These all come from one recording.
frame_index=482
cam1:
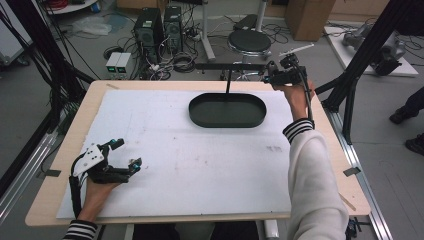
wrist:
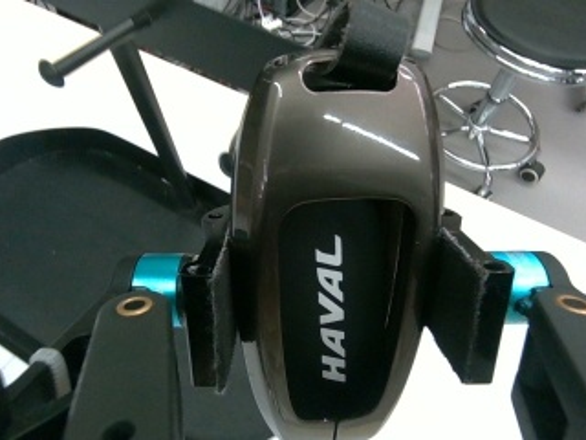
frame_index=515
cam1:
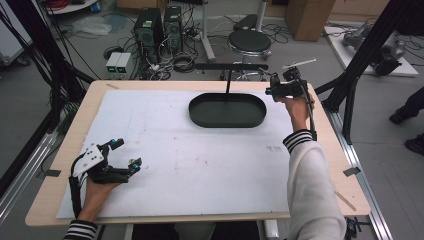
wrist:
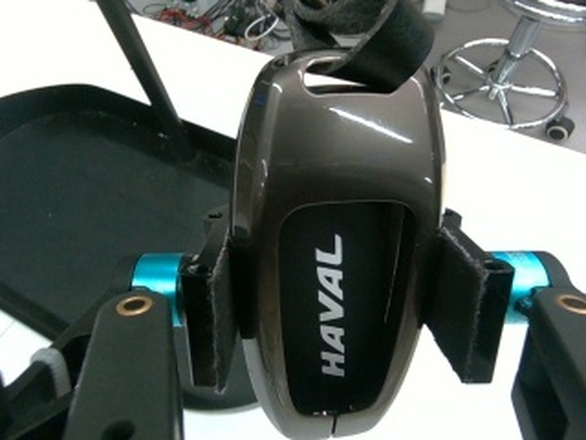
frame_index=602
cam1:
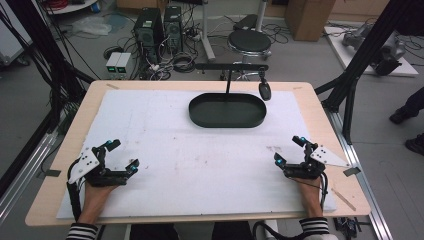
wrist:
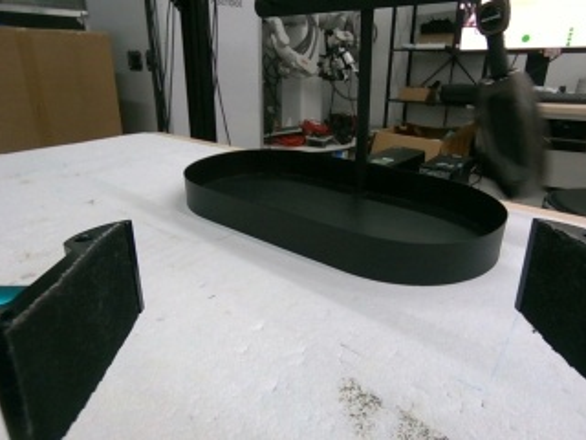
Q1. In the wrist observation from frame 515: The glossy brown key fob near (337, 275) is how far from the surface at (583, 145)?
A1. 127.9 cm.

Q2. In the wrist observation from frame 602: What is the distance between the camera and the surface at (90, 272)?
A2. 7.2 cm.

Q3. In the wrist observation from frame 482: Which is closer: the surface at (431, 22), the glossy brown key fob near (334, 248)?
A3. The glossy brown key fob near (334, 248).

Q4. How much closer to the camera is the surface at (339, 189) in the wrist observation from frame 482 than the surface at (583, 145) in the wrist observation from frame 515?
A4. 100.6 cm.

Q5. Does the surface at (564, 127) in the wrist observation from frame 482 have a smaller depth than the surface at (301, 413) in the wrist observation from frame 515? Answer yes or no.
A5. No.

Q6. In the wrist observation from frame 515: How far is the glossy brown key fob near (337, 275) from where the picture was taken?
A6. 8.3 cm.

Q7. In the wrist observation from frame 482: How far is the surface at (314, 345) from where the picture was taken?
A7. 8.8 cm.

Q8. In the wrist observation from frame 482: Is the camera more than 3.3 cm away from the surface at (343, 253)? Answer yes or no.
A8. Yes.

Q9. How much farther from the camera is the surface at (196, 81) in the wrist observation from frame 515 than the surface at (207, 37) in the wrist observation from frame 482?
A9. 22.3 cm.

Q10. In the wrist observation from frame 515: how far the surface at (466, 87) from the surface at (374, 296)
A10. 124.6 cm.

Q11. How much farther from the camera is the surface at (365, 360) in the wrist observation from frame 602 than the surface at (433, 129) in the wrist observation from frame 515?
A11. 11.5 cm.

